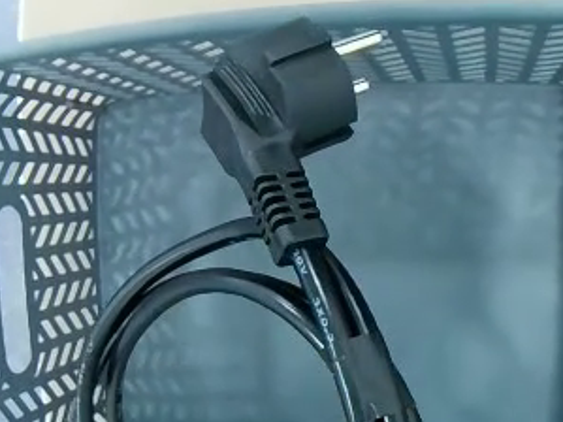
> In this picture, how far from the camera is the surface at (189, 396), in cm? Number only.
39.4
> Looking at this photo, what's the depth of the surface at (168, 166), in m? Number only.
0.389
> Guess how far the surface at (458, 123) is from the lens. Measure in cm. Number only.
34.2
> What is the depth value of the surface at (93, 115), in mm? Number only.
394
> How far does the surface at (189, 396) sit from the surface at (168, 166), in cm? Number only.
13.5
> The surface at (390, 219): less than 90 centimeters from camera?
Yes.
